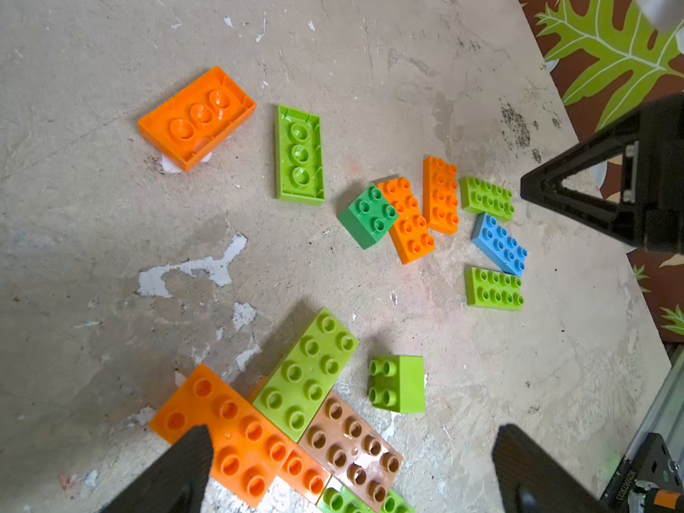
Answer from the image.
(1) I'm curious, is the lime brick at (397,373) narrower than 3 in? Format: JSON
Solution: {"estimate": true}
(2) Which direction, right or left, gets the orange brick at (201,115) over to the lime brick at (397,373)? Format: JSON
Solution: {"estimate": "right"}
